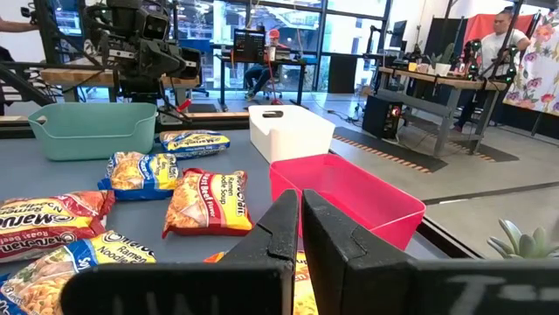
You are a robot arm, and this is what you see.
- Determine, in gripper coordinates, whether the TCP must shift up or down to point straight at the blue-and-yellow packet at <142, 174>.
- down
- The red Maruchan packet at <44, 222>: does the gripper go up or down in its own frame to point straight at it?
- down
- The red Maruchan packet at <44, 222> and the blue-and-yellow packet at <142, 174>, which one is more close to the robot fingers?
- the red Maruchan packet
